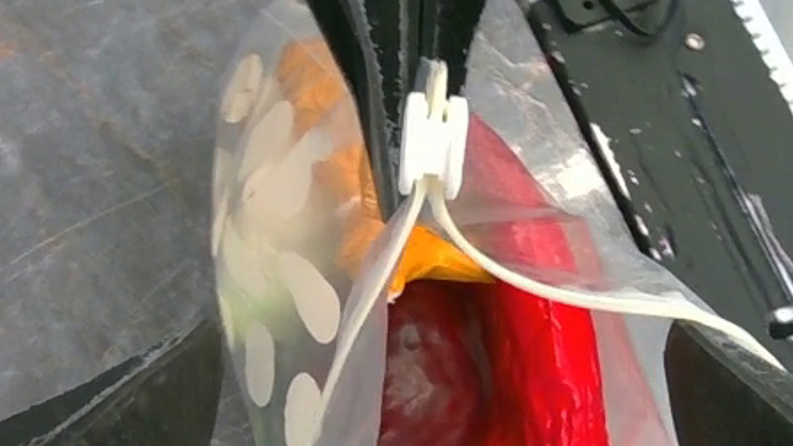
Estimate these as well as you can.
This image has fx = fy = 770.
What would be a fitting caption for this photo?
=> A black gripper holds the slider of a partly open plastic bag with colourful items inside.
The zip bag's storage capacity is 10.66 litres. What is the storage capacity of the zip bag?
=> The zip bag's storage capacity is 10.66 litres.
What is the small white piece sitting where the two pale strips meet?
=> It is the slider that opens and closes the zip bag.
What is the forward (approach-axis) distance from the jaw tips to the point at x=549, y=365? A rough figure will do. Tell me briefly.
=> About 4 cm, forward only.
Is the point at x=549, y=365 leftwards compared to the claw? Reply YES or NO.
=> NO.
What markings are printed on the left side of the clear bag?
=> White petal-like ovals
